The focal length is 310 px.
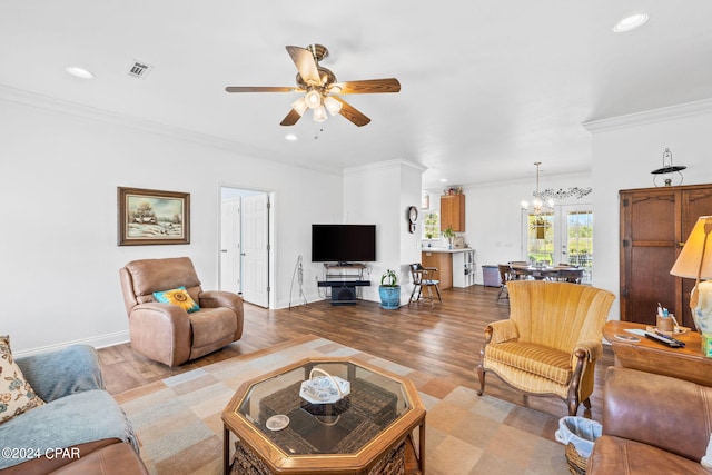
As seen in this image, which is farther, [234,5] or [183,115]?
[183,115]

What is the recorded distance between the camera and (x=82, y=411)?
4.64 ft

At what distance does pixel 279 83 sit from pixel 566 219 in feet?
22.4

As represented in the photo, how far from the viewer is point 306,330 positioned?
419cm

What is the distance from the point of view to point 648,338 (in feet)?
6.17

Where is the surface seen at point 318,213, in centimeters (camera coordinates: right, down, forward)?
(-73, -48, 605)

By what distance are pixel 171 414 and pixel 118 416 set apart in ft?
3.03

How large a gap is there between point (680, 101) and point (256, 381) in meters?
4.70

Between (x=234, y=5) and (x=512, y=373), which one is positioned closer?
(x=234, y=5)

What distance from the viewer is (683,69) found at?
255 centimetres

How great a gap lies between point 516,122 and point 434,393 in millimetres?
3210

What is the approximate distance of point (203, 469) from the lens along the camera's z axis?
171 centimetres

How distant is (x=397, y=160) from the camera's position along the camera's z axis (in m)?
5.51

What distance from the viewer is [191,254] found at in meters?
4.28

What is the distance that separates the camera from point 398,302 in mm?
5449

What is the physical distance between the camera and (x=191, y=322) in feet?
10.1

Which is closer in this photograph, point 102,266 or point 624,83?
point 624,83

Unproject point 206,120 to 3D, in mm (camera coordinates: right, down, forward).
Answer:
(-1799, -1405, 3699)

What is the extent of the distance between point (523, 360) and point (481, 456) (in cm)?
77

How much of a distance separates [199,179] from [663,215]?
543cm

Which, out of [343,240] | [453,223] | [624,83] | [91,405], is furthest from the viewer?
[453,223]

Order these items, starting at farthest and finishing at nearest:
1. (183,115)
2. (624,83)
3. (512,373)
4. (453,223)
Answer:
(453,223) → (183,115) → (624,83) → (512,373)

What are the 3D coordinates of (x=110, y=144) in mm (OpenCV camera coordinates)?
(-2863, -1091, 3590)
